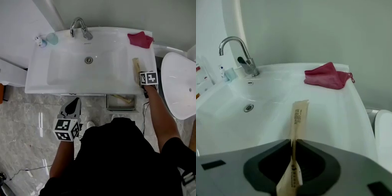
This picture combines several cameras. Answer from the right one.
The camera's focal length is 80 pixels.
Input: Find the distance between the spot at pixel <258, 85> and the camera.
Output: It's roughly 40.9 centimetres from the lens.
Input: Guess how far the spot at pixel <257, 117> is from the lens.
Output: It's roughly 35.5 centimetres from the lens.
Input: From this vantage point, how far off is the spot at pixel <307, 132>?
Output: Approximately 13.5 centimetres.
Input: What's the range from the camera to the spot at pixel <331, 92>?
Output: It's about 22.9 centimetres away.
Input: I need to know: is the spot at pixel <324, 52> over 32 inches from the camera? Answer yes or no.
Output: no
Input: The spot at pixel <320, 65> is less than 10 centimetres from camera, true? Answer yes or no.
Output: no
